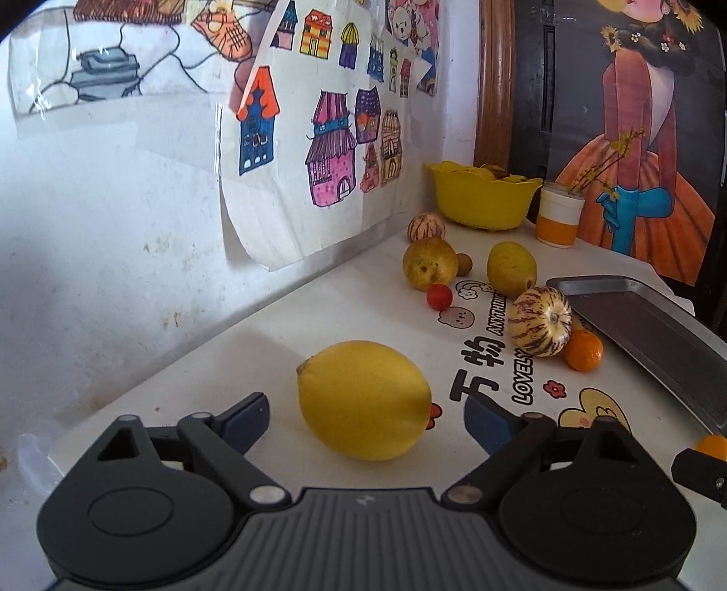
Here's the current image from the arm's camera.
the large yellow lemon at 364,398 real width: 57 millimetres
